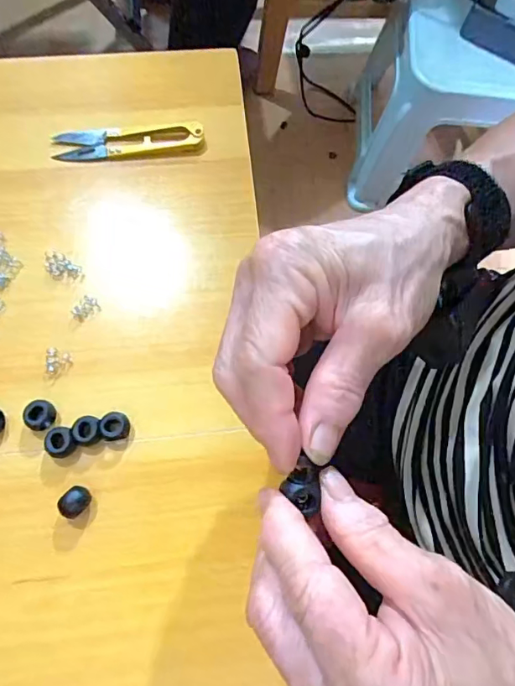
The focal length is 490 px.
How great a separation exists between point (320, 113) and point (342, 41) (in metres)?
0.254

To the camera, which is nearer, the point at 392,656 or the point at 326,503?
the point at 392,656

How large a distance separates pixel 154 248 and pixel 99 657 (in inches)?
9.64

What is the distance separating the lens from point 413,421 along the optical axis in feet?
1.123

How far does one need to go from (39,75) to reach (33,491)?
0.991ft

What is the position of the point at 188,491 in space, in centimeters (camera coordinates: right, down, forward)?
(-4.1, 8.8, 28.6)

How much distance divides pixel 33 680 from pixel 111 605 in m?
0.051

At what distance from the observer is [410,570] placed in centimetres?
16.3

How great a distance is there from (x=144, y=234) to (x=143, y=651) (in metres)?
0.253

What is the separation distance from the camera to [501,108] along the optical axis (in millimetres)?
710

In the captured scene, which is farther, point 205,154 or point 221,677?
point 205,154

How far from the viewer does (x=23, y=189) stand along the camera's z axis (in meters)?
0.343

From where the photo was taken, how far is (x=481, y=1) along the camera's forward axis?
0.677 metres

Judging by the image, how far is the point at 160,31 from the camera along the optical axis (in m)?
1.068

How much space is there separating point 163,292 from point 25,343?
0.093m

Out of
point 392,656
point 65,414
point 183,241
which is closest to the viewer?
point 392,656

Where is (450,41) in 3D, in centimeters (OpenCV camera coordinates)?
(27.7, -43.2, 69.7)

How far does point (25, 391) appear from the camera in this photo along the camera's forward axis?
0.985 feet

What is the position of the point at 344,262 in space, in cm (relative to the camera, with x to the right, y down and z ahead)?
(3.3, -3.0, 18.3)

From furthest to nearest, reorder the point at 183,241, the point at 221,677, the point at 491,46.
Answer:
the point at 491,46 → the point at 183,241 → the point at 221,677

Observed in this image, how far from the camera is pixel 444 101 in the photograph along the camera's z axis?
700 mm

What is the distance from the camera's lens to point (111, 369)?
12.13 inches

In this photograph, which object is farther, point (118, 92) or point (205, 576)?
point (118, 92)
